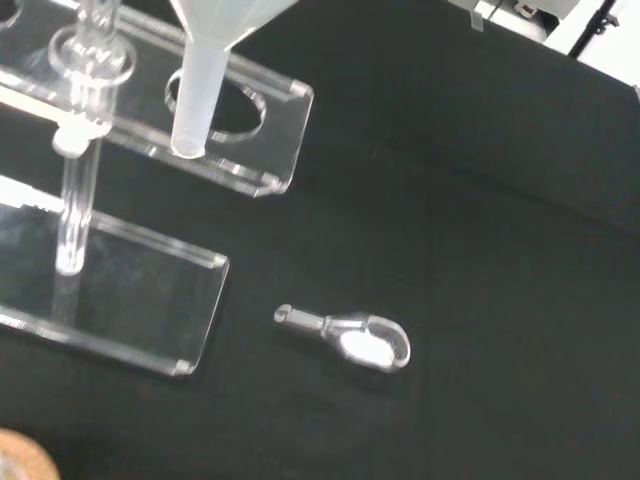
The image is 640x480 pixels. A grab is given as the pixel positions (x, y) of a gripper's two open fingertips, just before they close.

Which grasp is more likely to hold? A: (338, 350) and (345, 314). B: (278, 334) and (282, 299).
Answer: A

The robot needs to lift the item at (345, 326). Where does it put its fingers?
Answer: [[338, 357], [344, 309]]

